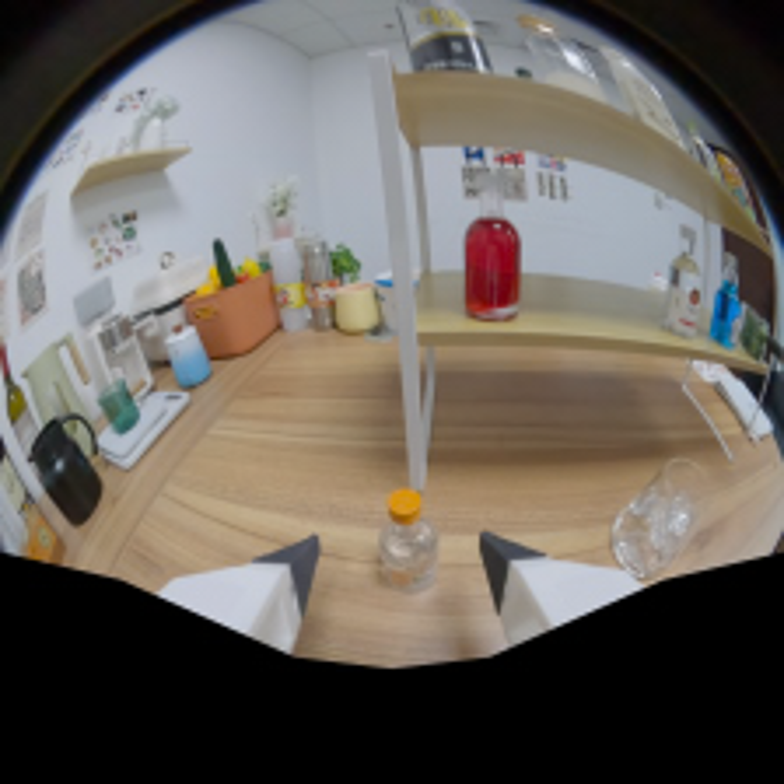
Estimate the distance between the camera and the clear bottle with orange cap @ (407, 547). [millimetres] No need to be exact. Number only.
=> 162
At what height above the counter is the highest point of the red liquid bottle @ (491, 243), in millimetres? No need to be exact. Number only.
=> 243
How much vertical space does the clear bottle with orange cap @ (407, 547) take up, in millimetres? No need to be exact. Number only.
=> 99
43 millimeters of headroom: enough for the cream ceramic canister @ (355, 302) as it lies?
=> no
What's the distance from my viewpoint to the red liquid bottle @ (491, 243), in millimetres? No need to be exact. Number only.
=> 164
